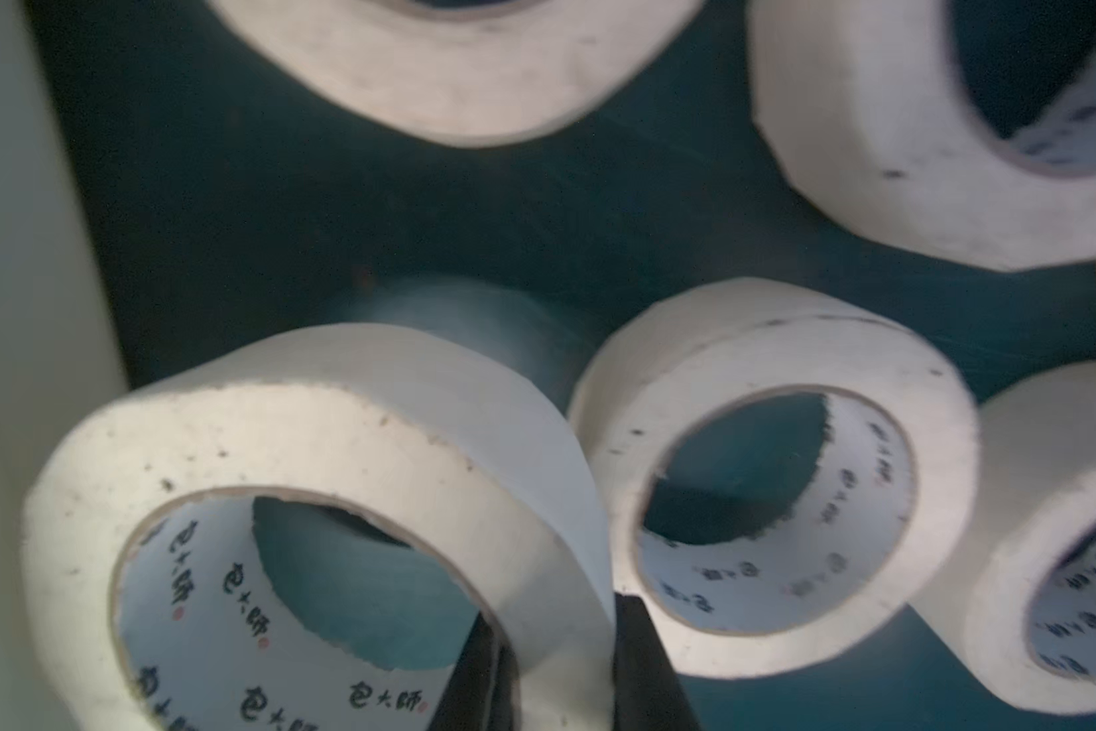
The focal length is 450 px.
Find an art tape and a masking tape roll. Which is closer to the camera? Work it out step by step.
Art tape: at (483, 75), depth ≈ 8.8 cm
Masking tape roll: at (1022, 576), depth ≈ 13.7 cm
Comparison: 8.8 < 13.7
Answer: art tape
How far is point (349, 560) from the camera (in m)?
0.167
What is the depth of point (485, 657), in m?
0.075
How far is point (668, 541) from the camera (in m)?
0.167
